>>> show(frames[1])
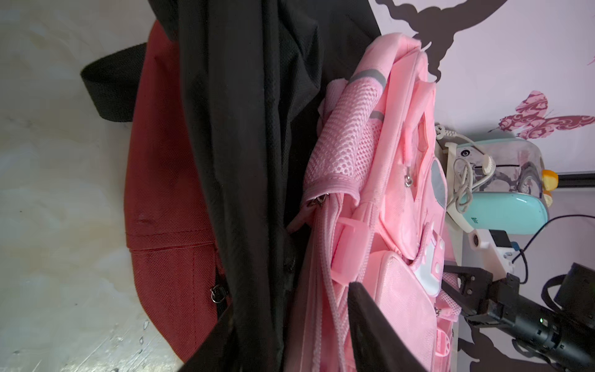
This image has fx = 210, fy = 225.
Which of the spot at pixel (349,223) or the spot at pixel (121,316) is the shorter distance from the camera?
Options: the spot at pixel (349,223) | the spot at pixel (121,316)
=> the spot at pixel (349,223)
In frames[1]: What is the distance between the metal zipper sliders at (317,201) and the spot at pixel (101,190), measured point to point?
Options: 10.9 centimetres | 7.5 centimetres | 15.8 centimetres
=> 15.8 centimetres
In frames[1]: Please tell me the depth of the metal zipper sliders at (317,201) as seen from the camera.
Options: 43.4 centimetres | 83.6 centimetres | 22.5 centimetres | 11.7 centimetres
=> 11.7 centimetres
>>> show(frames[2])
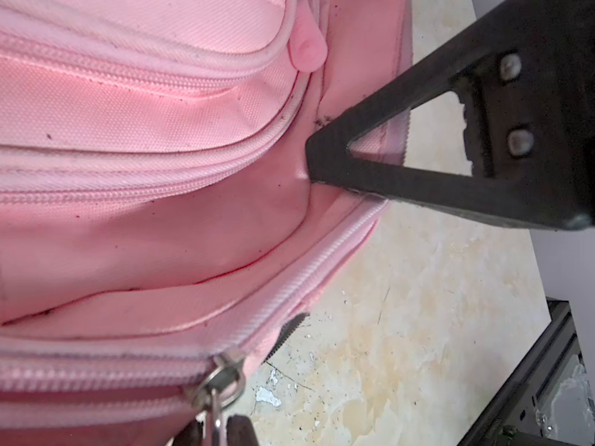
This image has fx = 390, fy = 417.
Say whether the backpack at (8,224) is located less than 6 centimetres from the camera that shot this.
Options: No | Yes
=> No
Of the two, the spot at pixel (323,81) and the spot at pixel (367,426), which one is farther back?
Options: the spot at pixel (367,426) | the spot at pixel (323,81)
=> the spot at pixel (367,426)
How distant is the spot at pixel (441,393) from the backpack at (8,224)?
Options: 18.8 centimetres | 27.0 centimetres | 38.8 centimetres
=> 38.8 centimetres
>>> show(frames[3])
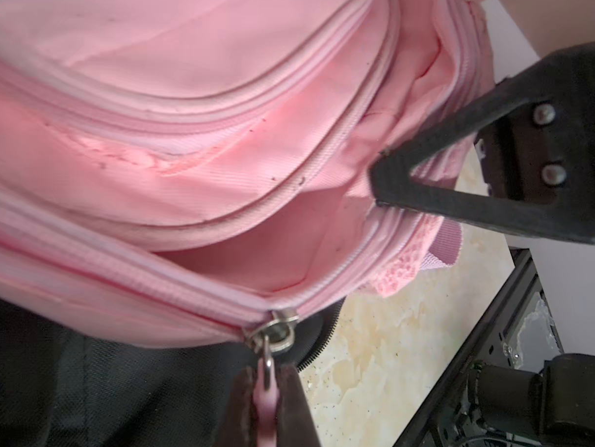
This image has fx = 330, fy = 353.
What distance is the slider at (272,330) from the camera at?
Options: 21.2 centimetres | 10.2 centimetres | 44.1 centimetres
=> 10.2 centimetres
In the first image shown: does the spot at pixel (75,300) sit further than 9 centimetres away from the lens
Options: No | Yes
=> Yes
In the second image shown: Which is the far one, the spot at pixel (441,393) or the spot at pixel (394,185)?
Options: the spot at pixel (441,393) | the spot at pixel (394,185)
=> the spot at pixel (441,393)
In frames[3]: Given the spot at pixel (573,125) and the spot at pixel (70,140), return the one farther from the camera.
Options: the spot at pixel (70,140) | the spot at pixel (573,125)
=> the spot at pixel (573,125)
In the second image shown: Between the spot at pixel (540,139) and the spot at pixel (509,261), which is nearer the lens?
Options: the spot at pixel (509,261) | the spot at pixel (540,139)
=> the spot at pixel (540,139)
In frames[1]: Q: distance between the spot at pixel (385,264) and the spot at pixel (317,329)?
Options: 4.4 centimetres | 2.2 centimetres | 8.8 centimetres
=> 8.8 centimetres
